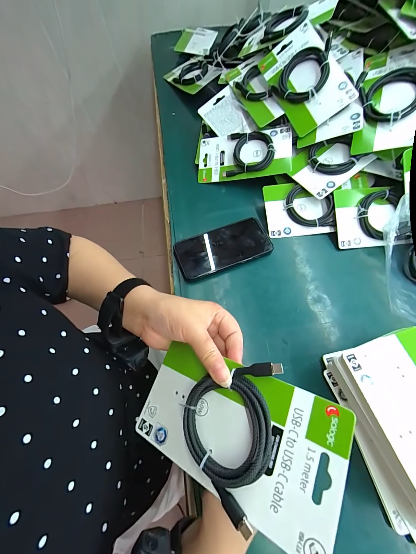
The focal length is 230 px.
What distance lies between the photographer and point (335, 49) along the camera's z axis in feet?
1.41

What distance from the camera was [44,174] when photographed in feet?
4.12

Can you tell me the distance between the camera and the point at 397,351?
25.9cm

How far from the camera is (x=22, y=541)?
0.15 metres

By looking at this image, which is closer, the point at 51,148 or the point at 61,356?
the point at 61,356

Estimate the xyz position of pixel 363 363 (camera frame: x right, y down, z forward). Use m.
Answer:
(0.171, 0.094, 0.255)

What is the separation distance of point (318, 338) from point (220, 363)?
188 mm

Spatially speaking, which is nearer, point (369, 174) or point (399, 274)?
point (399, 274)

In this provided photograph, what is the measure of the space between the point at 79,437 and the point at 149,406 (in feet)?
0.21

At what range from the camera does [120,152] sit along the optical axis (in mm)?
1215

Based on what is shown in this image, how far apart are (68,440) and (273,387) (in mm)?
180

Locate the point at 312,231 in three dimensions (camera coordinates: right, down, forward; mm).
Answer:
(184, -80, 408)

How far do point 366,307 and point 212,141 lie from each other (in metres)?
0.42

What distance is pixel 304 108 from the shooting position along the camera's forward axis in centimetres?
41.7

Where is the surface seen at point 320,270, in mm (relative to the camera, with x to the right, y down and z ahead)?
(183, -11, 378)

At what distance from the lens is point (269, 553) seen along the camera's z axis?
0.24m

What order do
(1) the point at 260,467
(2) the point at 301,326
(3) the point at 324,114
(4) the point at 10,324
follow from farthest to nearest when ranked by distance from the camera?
(3) the point at 324,114, (2) the point at 301,326, (4) the point at 10,324, (1) the point at 260,467

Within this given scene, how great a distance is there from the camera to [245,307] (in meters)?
0.36

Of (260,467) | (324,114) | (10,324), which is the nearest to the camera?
(260,467)

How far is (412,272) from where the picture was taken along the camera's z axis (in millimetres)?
363

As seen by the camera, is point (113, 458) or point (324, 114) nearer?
point (113, 458)

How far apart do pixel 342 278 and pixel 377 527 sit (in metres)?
0.29

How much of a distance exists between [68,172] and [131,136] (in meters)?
0.43
